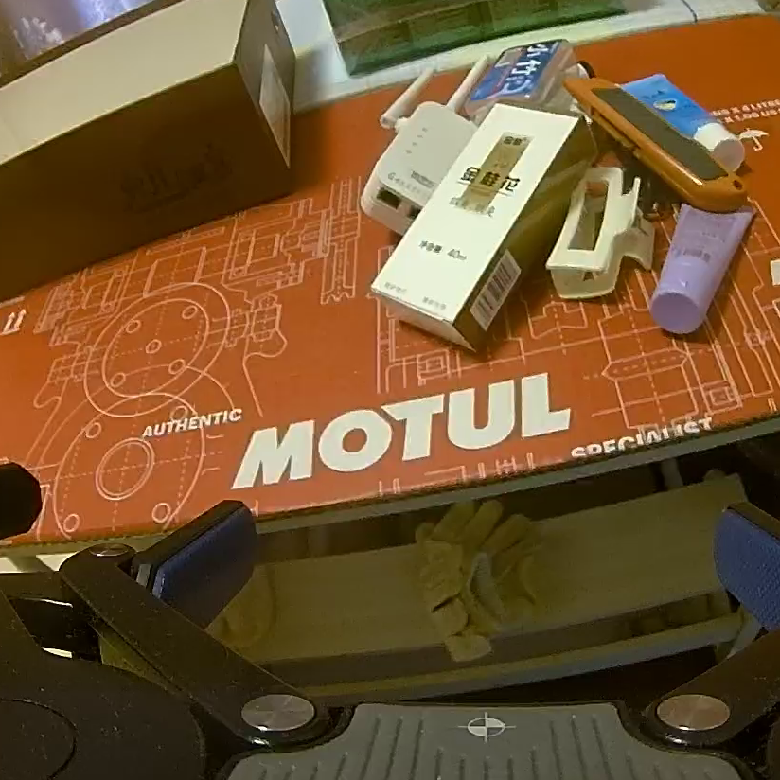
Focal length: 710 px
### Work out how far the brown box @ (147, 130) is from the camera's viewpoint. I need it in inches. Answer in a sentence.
The estimated depth of the brown box @ (147, 130) from the camera is 17.6 in.

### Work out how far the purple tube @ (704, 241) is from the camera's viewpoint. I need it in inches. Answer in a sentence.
The estimated depth of the purple tube @ (704, 241) from the camera is 14.4 in.

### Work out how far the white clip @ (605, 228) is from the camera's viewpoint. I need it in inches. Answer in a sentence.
The estimated depth of the white clip @ (605, 228) from the camera is 15.1 in.

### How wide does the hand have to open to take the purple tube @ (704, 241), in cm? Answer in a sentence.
To fit around the purple tube @ (704, 241), the fingers should spread 3.2 cm.

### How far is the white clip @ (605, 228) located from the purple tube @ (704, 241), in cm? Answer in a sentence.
From the white clip @ (605, 228) to the purple tube @ (704, 241) it is 5.5 cm.

